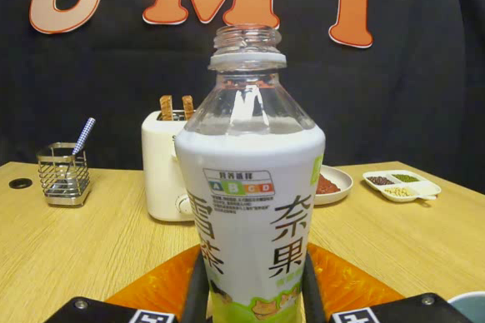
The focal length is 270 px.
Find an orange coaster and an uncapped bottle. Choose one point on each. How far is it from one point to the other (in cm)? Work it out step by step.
Orange coaster: pixel (352, 283), depth ≈ 9.2 cm
Uncapped bottle: pixel (252, 221), depth ≈ 8.8 cm
Gap across the image ≈ 5.6 cm
Depth gap = 9.2 − 8.8 = 0.4 cm
Total distance = √(gap across the image² + depth gap²) = √(5.6² + 0.4²) = 5.6 cm
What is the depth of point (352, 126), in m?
0.731
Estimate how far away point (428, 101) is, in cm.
80.8
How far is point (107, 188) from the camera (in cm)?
43.9
